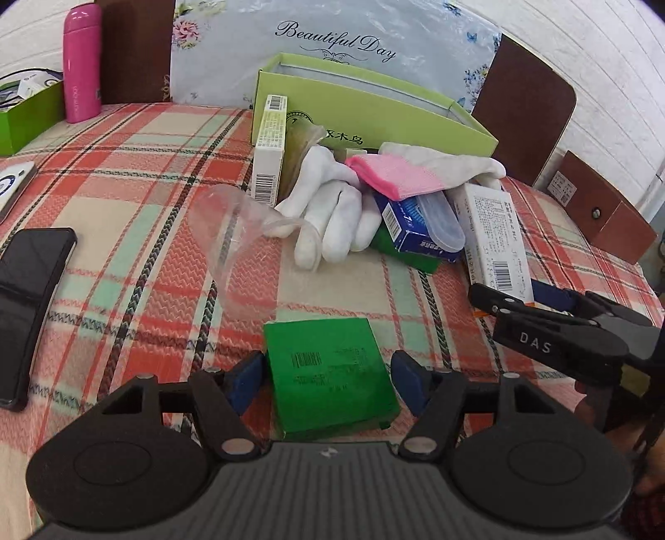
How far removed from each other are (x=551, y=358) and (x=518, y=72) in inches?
19.17

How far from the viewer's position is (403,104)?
0.903 feet

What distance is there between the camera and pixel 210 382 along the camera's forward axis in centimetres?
8.8

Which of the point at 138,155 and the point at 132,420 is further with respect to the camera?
the point at 138,155

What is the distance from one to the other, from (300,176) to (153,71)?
1.260 ft

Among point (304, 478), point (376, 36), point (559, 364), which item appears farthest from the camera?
point (376, 36)

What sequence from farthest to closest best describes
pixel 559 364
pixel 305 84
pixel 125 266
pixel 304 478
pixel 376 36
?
pixel 376 36 > pixel 305 84 > pixel 125 266 > pixel 559 364 > pixel 304 478

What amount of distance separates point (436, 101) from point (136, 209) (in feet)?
1.44

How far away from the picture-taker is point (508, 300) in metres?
0.18

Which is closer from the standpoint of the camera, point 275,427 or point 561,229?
point 275,427

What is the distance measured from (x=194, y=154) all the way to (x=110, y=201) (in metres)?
0.10

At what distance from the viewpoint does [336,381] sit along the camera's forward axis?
138 mm

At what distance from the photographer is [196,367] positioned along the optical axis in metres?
0.15

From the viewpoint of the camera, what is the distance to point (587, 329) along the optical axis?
130 millimetres

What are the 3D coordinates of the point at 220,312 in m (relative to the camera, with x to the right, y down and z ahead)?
(-0.066, 0.019, 0.180)

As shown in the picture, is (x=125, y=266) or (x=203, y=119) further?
(x=203, y=119)

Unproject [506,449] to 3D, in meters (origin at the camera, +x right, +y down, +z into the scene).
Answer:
(0.039, 0.037, 0.052)

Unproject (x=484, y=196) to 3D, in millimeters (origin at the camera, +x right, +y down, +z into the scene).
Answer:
(139, -75, 243)

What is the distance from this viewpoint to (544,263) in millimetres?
328

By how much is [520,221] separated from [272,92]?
367 millimetres

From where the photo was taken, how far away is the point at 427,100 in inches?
15.84

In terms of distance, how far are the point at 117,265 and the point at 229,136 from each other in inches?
8.45

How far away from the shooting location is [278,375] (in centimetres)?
13.5
